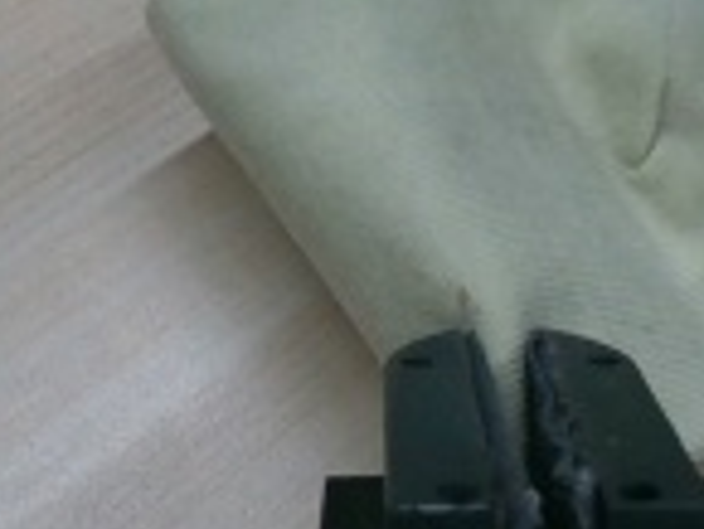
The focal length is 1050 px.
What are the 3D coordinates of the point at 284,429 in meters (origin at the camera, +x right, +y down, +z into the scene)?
(-0.008, 0.021, 0.133)

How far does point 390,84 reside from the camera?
0.117 m

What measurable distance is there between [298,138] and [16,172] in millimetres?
53

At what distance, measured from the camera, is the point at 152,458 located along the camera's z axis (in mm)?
129

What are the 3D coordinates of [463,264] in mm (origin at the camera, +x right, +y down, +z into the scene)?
(12, 0, 108)

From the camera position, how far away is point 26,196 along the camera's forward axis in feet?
0.476

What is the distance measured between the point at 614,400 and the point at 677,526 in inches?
0.67

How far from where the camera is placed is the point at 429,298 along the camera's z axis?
108 mm

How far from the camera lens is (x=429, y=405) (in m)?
0.088

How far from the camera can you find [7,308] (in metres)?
0.137

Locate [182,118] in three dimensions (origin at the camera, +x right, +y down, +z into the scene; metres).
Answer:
(-0.024, -0.020, 0.154)

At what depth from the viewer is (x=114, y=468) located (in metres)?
0.128

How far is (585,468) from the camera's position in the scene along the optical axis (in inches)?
2.96

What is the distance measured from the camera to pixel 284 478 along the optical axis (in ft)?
0.426
